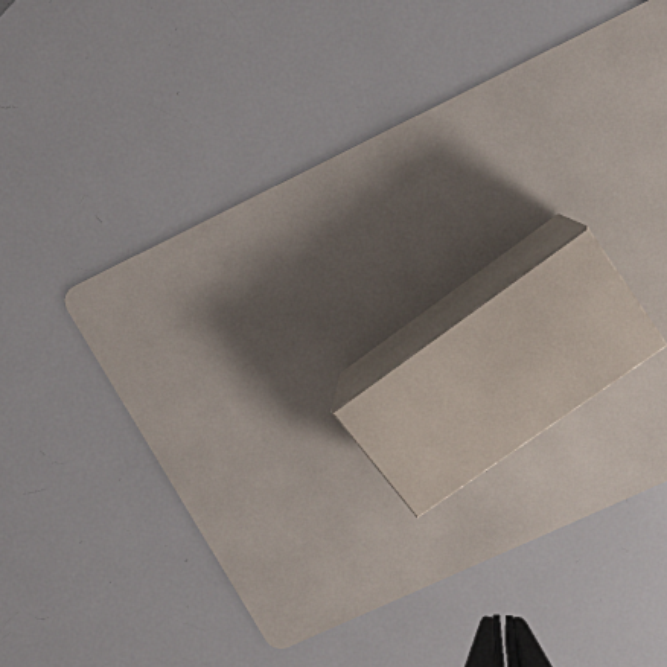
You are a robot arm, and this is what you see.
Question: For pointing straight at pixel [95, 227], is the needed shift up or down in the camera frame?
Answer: Up.

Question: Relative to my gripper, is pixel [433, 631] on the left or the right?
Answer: Left.

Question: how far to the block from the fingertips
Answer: Around 21.2 cm.

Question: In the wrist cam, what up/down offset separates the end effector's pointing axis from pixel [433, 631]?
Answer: 19.1 cm down.

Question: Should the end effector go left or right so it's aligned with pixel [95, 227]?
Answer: Left.

